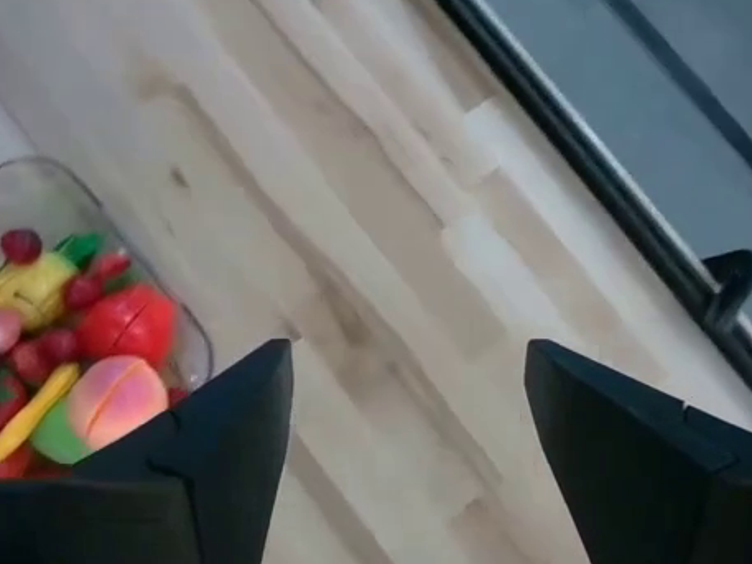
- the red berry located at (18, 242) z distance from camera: 0.330 metres.
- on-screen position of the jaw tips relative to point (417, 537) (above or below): Above.
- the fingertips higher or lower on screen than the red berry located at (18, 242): Lower.
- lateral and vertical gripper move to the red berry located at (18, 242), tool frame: Left: 0.229 metres / down: 0.043 metres.
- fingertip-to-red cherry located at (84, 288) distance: 0.306 metres.
